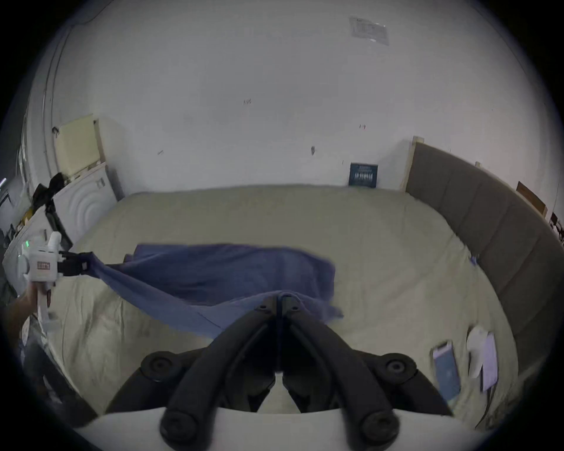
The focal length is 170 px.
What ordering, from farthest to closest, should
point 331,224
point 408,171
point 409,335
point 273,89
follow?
point 408,171 → point 273,89 → point 331,224 → point 409,335

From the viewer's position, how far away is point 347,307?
30.3 cm

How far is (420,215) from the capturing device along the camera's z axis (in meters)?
0.550

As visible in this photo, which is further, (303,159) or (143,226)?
(303,159)

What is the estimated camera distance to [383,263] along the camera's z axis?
0.387m

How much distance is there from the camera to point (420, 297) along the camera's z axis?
0.925 feet

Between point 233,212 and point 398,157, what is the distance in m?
0.974

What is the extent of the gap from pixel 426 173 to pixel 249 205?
2.884 ft

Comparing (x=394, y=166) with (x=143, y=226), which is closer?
(x=143, y=226)

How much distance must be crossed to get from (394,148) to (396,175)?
17.2cm

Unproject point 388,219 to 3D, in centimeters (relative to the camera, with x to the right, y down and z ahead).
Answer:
(40.5, -2.3, 55.6)

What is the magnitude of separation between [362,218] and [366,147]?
494 mm

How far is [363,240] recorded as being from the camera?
47.0cm

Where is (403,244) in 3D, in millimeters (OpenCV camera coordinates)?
(379, 60, 433)

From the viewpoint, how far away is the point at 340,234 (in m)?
0.505

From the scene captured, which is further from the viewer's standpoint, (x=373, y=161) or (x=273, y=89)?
(x=373, y=161)

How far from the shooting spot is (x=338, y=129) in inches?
29.81

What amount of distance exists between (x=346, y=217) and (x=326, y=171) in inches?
16.28

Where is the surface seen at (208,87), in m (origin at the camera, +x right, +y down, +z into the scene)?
(-0.397, -0.744, 0.644)

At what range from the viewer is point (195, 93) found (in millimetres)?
656

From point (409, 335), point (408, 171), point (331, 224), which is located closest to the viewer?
point (409, 335)

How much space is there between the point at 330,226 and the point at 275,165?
0.526 metres

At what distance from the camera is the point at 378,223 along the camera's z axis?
0.542 m
